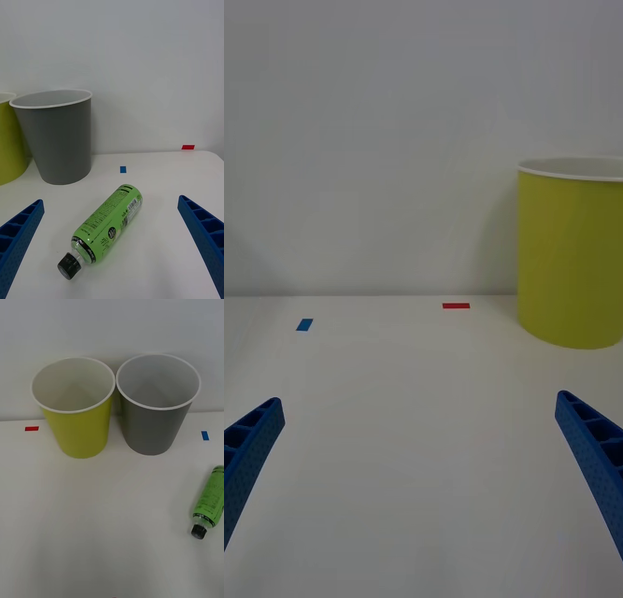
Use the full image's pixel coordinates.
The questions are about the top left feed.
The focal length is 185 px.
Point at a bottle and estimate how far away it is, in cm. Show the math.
Pixel: (106, 224)
Endpoints: (60, 273), (140, 193)
Size in the image = √((140 - 60)² + (273 - 193)²) = 113 px
Physical size ≈ 20.5 cm
Distance = focal length · physical size / size in the image = 185 · 20.5 / 113 = 33.6 cm
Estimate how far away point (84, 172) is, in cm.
53.6
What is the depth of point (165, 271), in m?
0.303
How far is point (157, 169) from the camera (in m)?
0.565
